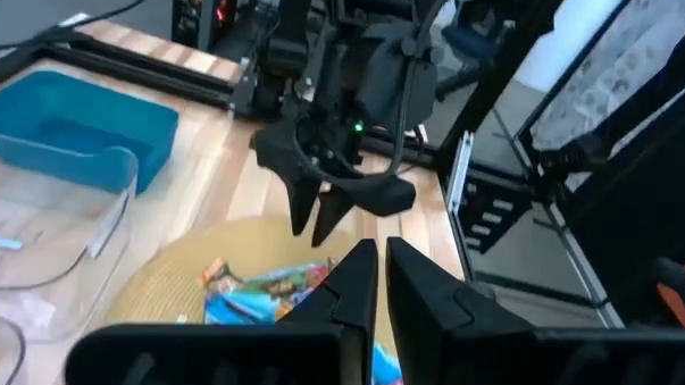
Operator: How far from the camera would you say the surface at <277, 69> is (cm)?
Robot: 59.5 cm
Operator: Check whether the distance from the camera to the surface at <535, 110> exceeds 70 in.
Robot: Yes
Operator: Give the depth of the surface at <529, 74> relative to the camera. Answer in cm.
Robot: 336.5 cm
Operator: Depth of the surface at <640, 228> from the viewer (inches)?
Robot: 73.8 in
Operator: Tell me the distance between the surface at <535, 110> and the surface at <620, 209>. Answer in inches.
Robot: 49.2 in
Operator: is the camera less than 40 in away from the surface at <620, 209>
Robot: No
